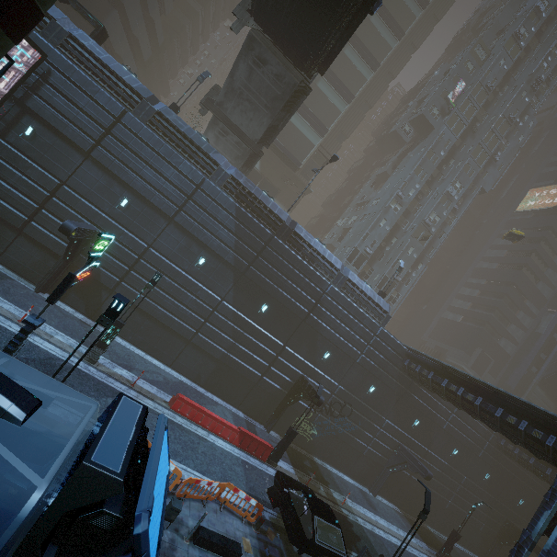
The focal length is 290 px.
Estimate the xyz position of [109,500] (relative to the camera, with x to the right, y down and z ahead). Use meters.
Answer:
(-2.26, 2.98, 3.98)

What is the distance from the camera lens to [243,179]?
69.9ft

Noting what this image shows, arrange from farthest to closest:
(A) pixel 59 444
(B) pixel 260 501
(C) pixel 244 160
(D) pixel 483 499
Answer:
(D) pixel 483 499
(C) pixel 244 160
(B) pixel 260 501
(A) pixel 59 444

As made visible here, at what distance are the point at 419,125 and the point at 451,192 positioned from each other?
11221mm

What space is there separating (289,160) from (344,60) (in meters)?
15.4

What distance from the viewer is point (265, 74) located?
19857 mm

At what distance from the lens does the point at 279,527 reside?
13.5 meters

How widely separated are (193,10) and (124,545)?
6214 centimetres

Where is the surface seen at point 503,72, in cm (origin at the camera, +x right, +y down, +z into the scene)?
(3270, -3001, 4236)

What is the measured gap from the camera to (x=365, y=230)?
39.1 meters

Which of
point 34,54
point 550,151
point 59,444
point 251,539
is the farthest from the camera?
point 550,151

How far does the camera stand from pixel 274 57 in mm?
18880

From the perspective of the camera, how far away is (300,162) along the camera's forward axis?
38.6m

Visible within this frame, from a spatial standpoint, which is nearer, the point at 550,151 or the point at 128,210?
the point at 128,210

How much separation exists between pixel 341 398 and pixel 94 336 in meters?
18.7

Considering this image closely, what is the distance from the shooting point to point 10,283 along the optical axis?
16458mm

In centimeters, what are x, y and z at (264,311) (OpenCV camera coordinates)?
(-106, 245, 2208)

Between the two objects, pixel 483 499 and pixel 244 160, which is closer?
pixel 244 160

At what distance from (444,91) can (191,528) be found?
54765 mm

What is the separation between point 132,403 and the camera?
5508 millimetres

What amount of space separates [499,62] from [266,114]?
4300cm

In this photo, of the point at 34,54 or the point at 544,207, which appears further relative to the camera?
the point at 544,207

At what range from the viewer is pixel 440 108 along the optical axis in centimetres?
4199
